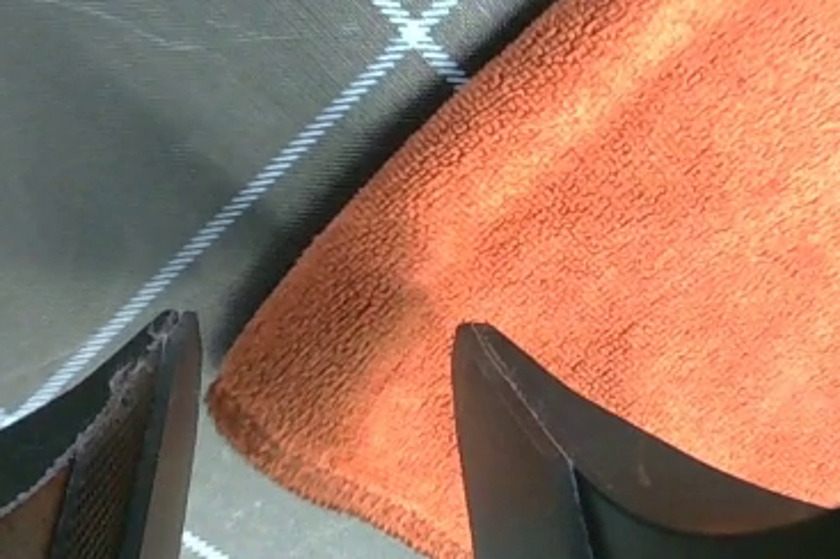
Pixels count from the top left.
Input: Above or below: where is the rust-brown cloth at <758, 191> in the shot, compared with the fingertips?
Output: above
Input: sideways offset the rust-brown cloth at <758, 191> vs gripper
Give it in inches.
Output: right 3.2 inches
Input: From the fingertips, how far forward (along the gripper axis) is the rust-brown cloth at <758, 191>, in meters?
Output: 0.028 meters
